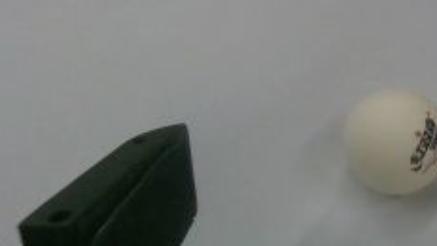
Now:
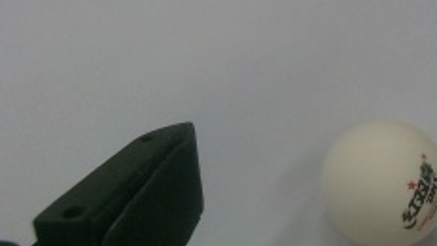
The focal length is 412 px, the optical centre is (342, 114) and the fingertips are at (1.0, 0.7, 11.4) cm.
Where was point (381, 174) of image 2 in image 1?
[391, 127]
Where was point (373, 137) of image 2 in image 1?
[385, 98]
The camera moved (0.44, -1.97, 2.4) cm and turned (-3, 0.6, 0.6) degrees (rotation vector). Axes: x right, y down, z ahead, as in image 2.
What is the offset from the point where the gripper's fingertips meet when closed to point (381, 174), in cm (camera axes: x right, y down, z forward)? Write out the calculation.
Match in image 1: (391, 127)
Lens distortion: small
Without the rotation = (391, 127) rotated by (3, -0.6, -0.6) degrees = (387, 105)
Parallax in y = 105 − 174 = -69 px
Pixels from centre = 105 − 114 = -9 px
Depth = (focal length × move down − pixels from centre × move ahead) ÷ parallax = (412 × (-1.97) − (-9) × 2.4) ÷ (-69) = (-811.64 − (-21.6)) ÷ (-69) = -790.04 ÷ (-69) = 11.4 cm
Right of the camera = (x − centre x) × depth ÷ focal length = (381 − 342) × 11.4 ÷ 412 = 1.1 cm
Down from the camera = (y − centre y) × depth ÷ focal length = (174 − 114) × 11.4 ÷ 412 = 1.7 cm
Offset = (right, down, depth) − fingertips = (1.1, 1.7, 11.4) − (1.0, 0.7, 11.4) = (0.1, 1.0, 0.0) cm
Would the fingertips close on that exact spot? yes
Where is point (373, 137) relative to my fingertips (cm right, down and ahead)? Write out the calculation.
Match in image 1: (385, 98)
Lens distortion: small
Without the rotation = (385, 98) rotated by (3, -0.6, -0.6) degrees = (380, 76)
Parallax in y = 76 − 137 = -61 px
Pixels from centre = 76 − 114 = -38 px
Depth = (focal length × move down − pixels from centre × move ahead) ÷ parallax = (412 × (-1.97) − (-38) × 2.4) ÷ (-61) = (-811.64 − (-91.2)) ÷ (-61) = -720.44 ÷ (-61) = 11.8 cm
Right of the camera = (x − centre x) × depth ÷ focal length = (373 − 342) × 11.8 ÷ 412 = 0.9 cm
Down from the camera = (y − centre y) × depth ÷ focal length = (137 − 114) × 11.8 ÷ 412 = 0.7 cm
Offset = (right, down, depth) − fingertips = (0.9, 0.7, 11.8) − (1.0, 0.7, 11.4) = (-0.1, 0.0, 0.4) cm
Would the fingertips close on that exact spot? yes
